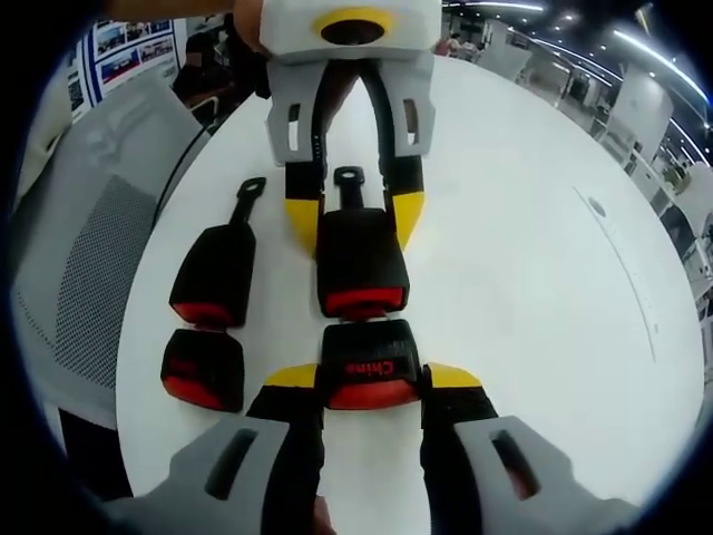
Depth reading at the surface at (169, 207) in metres? Answer in JSON.
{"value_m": 0.214}
Depth reading at the surface at (280, 293) in metres? Answer in JSON.
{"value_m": 0.160}
Depth reading at the surface at (412, 298) in metres? Answer in JSON.
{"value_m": 0.162}
Depth reading at the surface at (371, 436) in metres? Answer in JSON.
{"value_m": 0.111}
